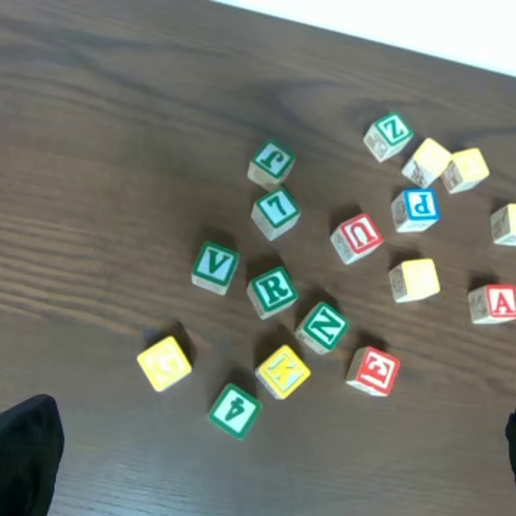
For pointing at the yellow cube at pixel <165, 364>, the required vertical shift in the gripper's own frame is down.
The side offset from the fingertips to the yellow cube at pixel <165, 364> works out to 85 millimetres left.
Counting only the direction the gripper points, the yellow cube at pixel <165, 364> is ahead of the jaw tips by 202 millimetres.
